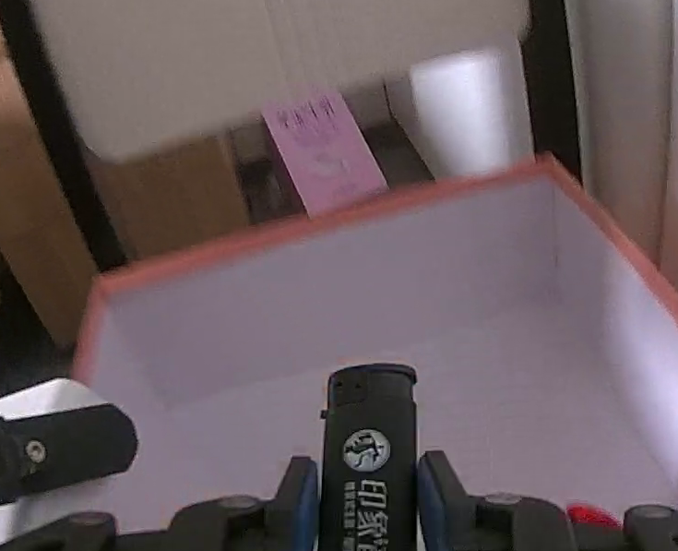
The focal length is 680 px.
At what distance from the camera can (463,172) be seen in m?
1.04

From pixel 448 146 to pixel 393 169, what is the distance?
0.840 feet

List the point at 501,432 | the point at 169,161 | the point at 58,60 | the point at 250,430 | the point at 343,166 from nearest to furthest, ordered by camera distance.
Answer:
1. the point at 58,60
2. the point at 501,432
3. the point at 250,430
4. the point at 169,161
5. the point at 343,166

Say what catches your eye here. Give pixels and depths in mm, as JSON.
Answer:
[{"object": "black lighter", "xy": [363, 504], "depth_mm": 117}]

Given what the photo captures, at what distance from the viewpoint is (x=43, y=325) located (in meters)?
1.19

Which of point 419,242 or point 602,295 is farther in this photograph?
point 419,242

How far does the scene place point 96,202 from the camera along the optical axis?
1.345 feet

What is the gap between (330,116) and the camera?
1.30 metres

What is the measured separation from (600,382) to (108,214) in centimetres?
33.2

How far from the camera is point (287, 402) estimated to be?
0.46 metres

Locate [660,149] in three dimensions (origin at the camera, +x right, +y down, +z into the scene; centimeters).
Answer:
(19.5, -7.8, 37.9)

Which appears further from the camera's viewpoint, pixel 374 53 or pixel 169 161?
pixel 169 161

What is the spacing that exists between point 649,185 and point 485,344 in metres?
0.16

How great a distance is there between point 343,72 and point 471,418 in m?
0.23

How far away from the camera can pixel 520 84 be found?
0.48 metres

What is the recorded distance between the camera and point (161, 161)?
101.6cm

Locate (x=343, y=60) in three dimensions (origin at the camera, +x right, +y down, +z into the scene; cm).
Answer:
(0.2, -13.4, 41.1)

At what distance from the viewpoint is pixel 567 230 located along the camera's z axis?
418mm
